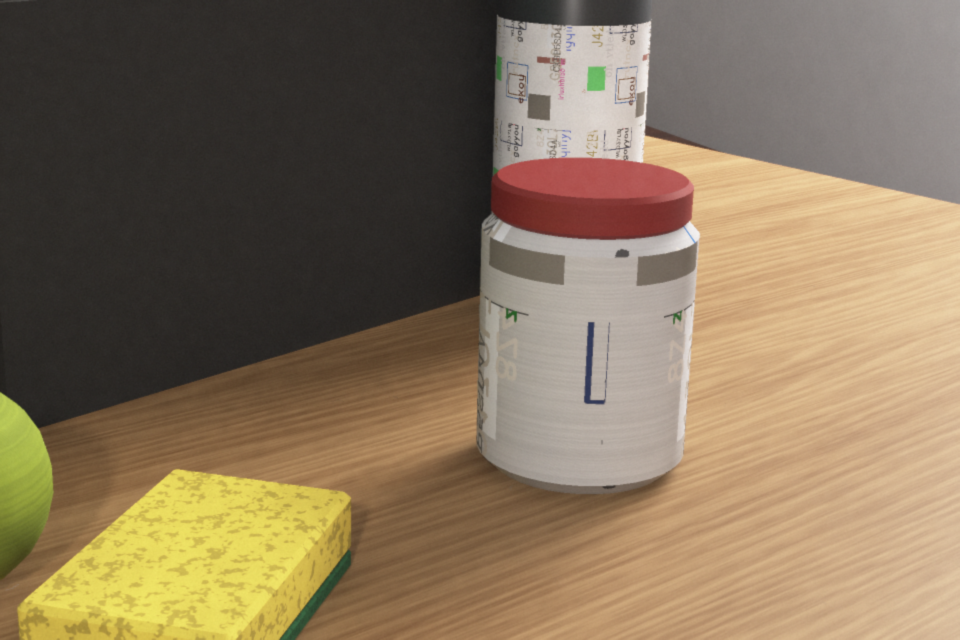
- How far does the point at (317, 594) lie from the point of view of this shot (mm)? Answer in a sentence.
- The camera is 461 mm from the point at (317, 594).
- Which sits closer to the camera, the jar at (586, 323) or the point at (472, 298), in this frame? Tell me briefly.
- Looks like the jar at (586, 323).
- Check whether the point at (914, 219) lies at a greater depth than the point at (902, 411). Answer yes or no.
- Yes
- Which is farther from the spot the photo was taken from, the point at (367, 249) or the point at (521, 365)? Answer in a sentence.
- The more distant is the point at (367, 249).
- How much distance separates the camera from the point at (188, 1) (mm)? Answer in a sentence.
- The depth is 607 mm.
